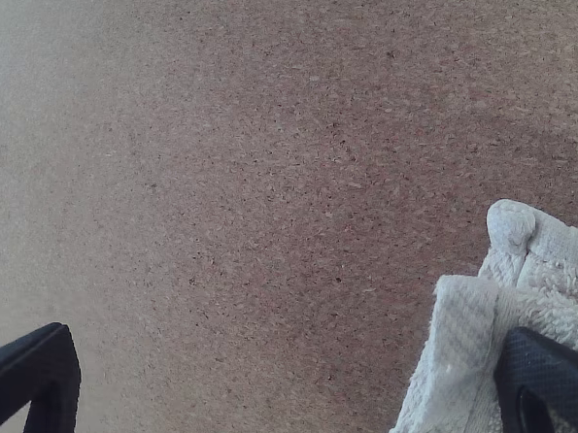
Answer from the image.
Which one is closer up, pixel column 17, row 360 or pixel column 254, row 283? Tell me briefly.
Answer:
Closer: pixel column 17, row 360
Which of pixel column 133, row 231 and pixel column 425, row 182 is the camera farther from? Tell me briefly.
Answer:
Pixel column 133, row 231 is deeper.
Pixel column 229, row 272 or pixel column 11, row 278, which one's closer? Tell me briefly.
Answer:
That would be pixel column 229, row 272.
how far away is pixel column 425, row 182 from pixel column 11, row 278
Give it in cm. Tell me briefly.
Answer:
About 21.2 cm apart.
